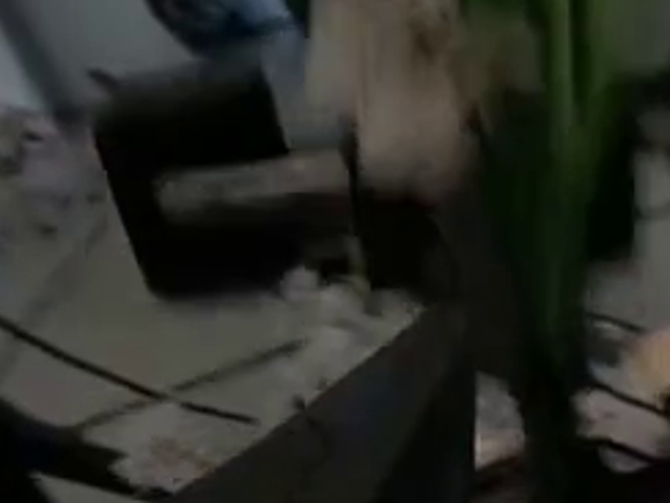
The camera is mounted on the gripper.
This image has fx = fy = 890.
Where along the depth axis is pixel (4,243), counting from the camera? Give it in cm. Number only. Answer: 557.1
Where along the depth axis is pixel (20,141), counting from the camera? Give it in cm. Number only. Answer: 551.4
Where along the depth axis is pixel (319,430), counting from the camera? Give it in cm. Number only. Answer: 7.6
